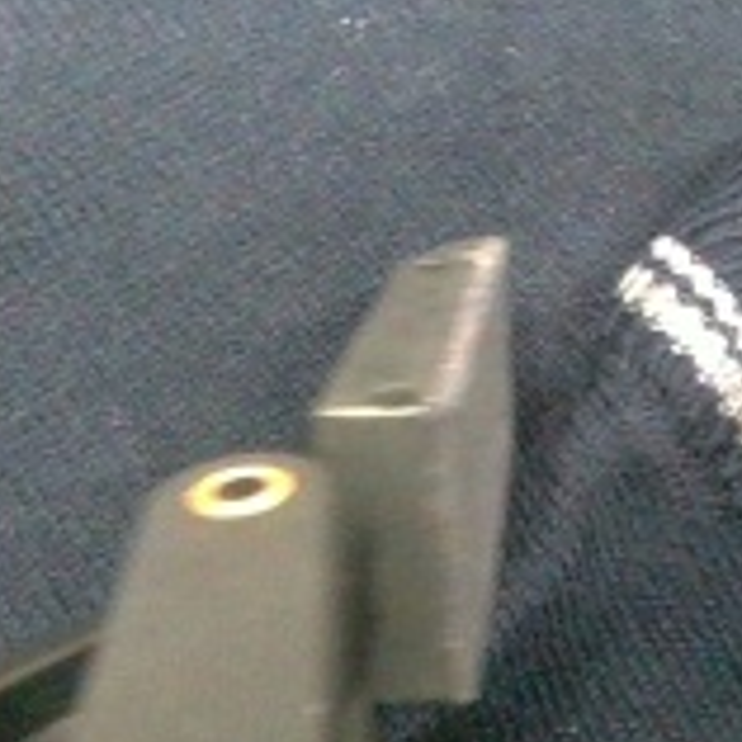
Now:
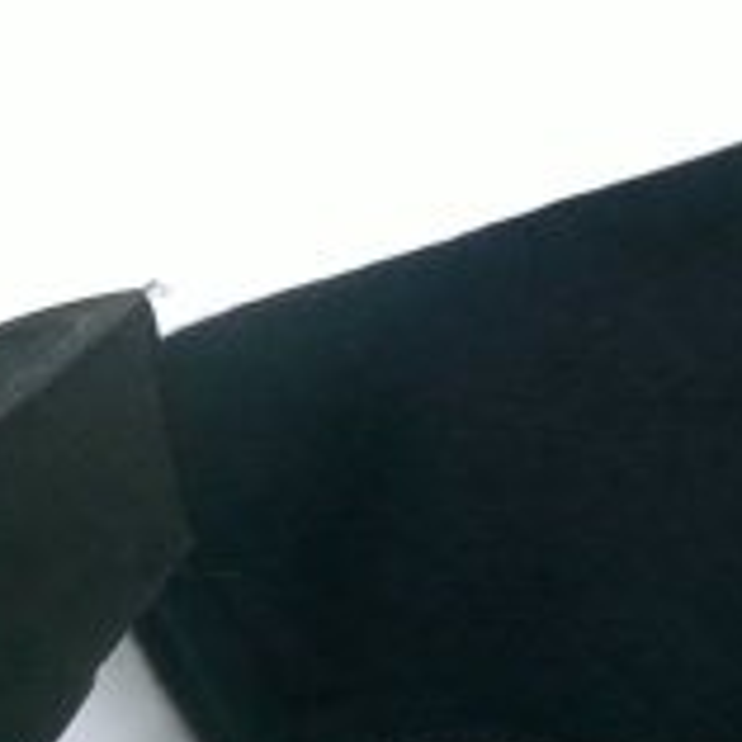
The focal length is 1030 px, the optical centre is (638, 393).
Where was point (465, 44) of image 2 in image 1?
out of view
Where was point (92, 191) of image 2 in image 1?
out of view
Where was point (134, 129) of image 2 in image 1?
out of view
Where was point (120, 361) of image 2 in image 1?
on the gripper
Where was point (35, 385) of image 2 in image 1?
on the gripper
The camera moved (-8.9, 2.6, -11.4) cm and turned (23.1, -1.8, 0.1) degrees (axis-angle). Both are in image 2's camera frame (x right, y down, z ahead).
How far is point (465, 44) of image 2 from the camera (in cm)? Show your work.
Match in image 1: out of view, so can't triangulate
Estimated depth ≈ 29.1 cm
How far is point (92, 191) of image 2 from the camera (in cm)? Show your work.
Match in image 1: out of view, so can't triangulate
Estimated depth ≈ 22.6 cm
